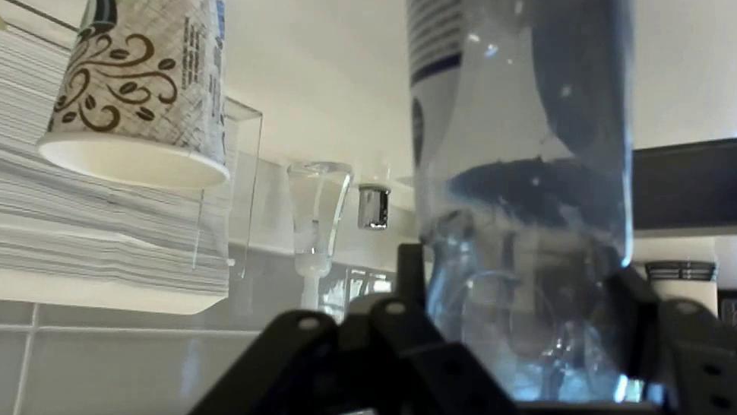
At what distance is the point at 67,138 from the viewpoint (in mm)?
256

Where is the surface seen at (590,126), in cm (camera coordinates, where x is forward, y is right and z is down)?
(15.2, 6.2, -2.2)

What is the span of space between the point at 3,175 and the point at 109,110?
6.21 inches

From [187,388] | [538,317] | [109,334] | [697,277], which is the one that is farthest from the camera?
[697,277]

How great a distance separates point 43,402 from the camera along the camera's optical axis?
0.486 meters

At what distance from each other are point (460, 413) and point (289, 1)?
30.5cm

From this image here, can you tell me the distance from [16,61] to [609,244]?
0.401 meters

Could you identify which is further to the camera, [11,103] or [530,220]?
[11,103]

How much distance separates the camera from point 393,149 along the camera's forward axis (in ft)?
1.982

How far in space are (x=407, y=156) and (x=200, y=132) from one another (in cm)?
37.0

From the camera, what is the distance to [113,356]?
53.5 cm

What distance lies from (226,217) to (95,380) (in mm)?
192

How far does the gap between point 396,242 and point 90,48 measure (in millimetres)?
658

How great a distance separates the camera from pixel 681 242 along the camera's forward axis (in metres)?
1.031

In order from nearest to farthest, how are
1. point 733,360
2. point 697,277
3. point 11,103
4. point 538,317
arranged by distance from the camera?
1. point 733,360
2. point 538,317
3. point 11,103
4. point 697,277

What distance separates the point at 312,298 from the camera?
0.684 meters

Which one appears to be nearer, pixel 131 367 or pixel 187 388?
pixel 131 367

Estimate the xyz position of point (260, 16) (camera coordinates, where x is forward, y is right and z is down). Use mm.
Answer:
(359, -67, -120)

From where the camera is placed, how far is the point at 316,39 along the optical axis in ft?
1.255

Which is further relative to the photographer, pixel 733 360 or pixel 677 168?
pixel 677 168

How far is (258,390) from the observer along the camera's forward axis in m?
0.097

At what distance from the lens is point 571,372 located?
0.143 m

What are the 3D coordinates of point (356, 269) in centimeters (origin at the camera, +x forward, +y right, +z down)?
(81.7, -1.6, 9.1)
